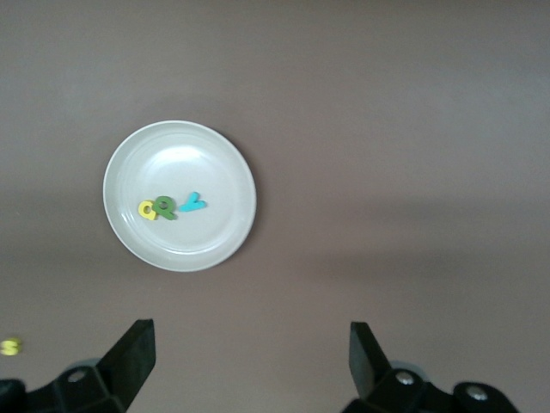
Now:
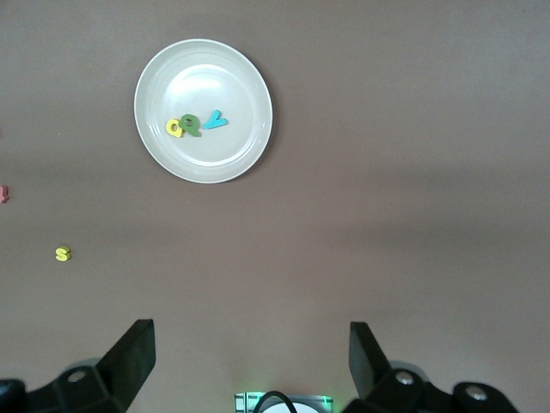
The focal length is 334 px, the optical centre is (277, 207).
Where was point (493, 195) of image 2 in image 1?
[496, 282]
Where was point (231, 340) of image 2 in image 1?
out of view
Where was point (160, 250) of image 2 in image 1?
hidden
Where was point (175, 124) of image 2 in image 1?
[149, 206]
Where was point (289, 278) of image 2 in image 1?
[274, 374]
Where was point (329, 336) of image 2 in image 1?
out of view
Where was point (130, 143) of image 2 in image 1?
[97, 225]
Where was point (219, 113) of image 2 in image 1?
[197, 195]
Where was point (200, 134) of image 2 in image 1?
[176, 217]
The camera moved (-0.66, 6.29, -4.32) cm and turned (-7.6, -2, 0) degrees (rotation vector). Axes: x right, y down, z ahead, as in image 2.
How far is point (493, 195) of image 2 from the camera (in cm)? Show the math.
In image 1: (496, 282)
Lens distortion: small
Without the rotation = (496, 282) rotated by (7.6, 2, 0) degrees = (508, 238)
Parallax in y = 238 - 195 = 43 px
Pixels from centre = 238 - 207 = 31 px
Depth = (focal length * move down - pixels from centre * move ahead) / parallax = (334 * 6.29 - 31 * (-4.32)) / 43 = (2100.86 - (-133.92)) / 43 = 2234.78 / 43 = 52.0 cm
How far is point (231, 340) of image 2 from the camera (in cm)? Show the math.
In image 1: out of view, so can't triangulate
Depth ≈ 62.6 cm
